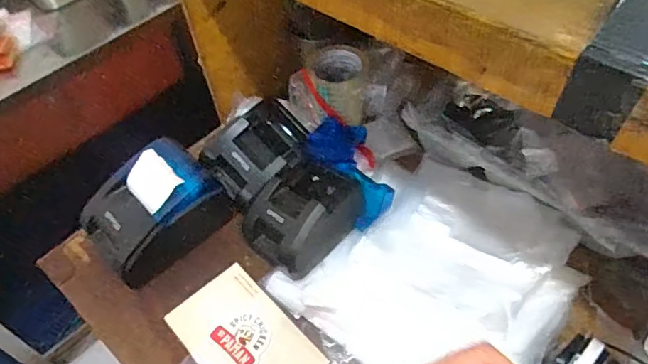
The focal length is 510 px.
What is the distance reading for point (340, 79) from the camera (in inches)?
30.95

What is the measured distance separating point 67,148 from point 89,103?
132mm

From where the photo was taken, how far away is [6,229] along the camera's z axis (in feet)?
4.03

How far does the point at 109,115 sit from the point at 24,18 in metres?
0.28

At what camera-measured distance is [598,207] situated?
596 mm

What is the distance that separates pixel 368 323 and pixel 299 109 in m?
0.37

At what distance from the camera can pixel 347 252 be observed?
684 mm

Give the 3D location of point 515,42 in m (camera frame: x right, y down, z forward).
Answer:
(0.140, -0.102, 0.370)

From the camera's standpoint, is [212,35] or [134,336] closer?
[134,336]

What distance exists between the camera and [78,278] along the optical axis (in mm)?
697

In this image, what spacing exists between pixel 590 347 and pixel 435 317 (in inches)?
6.59

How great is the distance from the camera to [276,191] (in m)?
0.72

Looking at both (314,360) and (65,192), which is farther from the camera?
(65,192)

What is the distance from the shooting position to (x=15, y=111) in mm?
1052

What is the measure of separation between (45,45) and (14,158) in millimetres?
265

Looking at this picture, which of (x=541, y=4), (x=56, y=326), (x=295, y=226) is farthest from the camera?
(x=56, y=326)

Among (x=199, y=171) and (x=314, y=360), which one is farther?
(x=199, y=171)

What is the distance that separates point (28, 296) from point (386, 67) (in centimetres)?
115.4

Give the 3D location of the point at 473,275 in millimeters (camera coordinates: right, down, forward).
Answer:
(189, 118, 639)

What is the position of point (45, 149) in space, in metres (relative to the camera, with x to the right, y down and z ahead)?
(-0.653, -0.076, 1.187)

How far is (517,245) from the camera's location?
2.126 ft

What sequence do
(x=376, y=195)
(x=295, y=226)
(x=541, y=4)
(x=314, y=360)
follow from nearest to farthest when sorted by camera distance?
(x=541, y=4) → (x=314, y=360) → (x=295, y=226) → (x=376, y=195)

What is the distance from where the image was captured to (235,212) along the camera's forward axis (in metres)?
0.72
